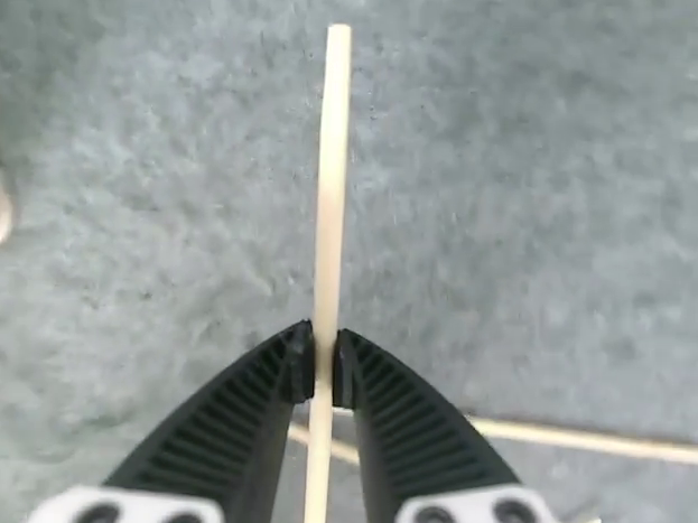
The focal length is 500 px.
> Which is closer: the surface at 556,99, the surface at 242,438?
The surface at 242,438.
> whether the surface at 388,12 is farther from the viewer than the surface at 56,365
Nope.
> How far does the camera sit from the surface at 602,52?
About 197 millimeters.
